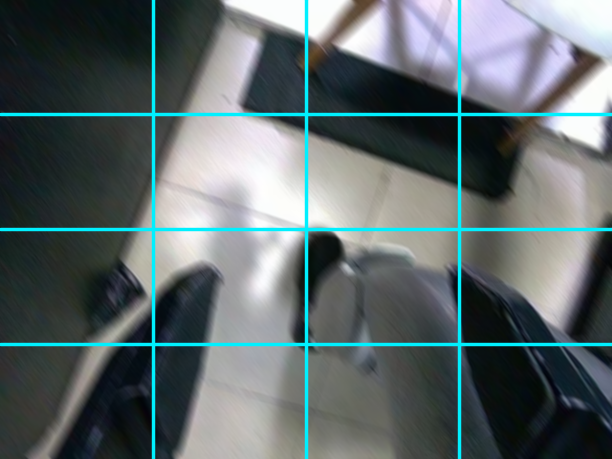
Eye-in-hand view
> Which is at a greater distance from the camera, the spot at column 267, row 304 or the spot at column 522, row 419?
The spot at column 267, row 304.
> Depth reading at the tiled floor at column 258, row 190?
66.1 centimeters.
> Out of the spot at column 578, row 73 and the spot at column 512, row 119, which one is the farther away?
The spot at column 512, row 119.
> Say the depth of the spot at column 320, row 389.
67.3 centimeters.
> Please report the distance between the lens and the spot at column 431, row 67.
65.6 centimeters.
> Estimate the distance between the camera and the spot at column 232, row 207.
66.0 centimeters.
